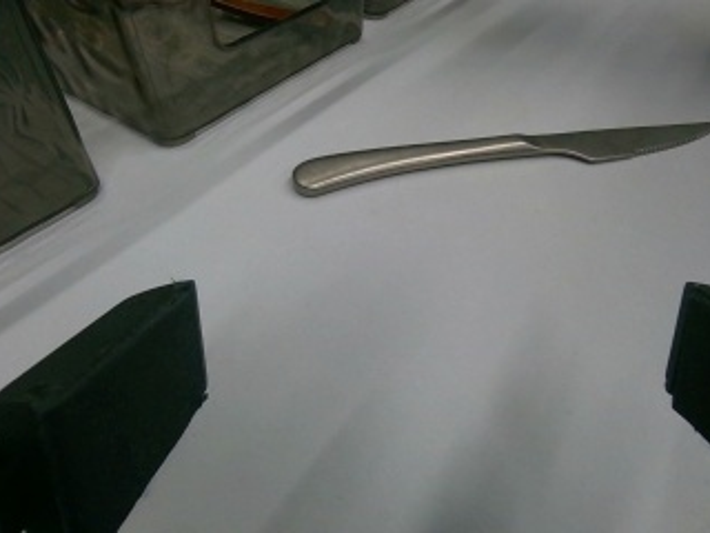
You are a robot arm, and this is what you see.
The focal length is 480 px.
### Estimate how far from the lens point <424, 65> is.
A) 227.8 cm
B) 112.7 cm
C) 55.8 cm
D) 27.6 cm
D

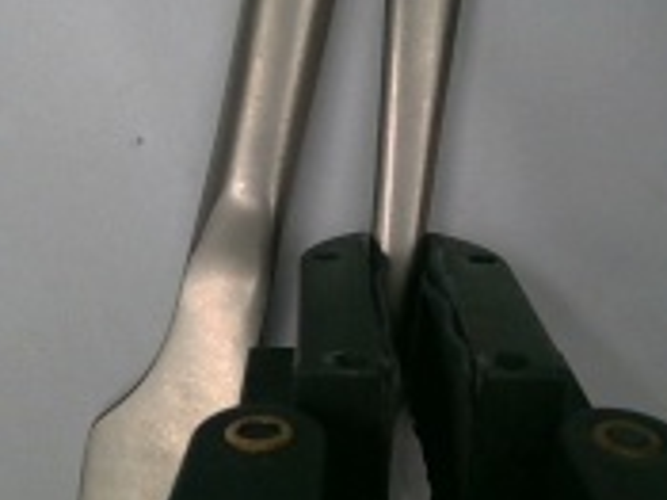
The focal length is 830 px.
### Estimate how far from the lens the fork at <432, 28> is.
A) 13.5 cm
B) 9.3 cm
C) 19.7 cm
B

